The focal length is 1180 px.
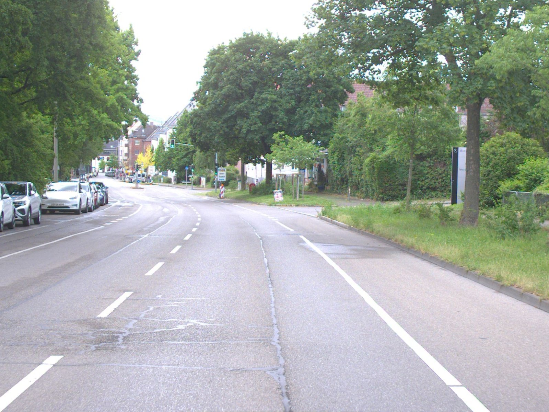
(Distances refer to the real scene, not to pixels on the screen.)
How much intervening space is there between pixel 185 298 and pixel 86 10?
1104 inches

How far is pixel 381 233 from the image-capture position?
114 ft

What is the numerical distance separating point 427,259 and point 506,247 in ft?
8.40

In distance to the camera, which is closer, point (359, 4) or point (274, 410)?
point (274, 410)

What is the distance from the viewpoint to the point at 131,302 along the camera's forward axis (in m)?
15.1

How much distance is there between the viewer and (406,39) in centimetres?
2796

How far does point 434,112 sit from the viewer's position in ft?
131

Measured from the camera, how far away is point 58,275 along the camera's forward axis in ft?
63.5

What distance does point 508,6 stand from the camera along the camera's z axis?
2756 cm

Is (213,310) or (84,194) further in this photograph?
(84,194)

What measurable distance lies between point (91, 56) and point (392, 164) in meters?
34.5

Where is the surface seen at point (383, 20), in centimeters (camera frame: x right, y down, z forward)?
(262, -445, 2839)

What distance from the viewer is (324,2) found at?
3027cm

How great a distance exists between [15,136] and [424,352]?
48.3m

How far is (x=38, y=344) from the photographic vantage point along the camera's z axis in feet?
36.8

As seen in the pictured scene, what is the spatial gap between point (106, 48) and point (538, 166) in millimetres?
17376

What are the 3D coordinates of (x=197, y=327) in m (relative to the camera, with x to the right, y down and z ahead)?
(-0.83, 1.30, 12.67)

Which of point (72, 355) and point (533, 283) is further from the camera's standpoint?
point (533, 283)

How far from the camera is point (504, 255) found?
2182cm

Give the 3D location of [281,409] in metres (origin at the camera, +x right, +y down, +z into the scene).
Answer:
(0.05, 1.39, 8.09)

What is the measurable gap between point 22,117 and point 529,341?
42298 millimetres

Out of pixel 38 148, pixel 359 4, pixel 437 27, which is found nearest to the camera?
pixel 437 27

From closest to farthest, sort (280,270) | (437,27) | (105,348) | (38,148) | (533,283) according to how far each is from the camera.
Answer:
1. (105,348)
2. (533,283)
3. (280,270)
4. (437,27)
5. (38,148)
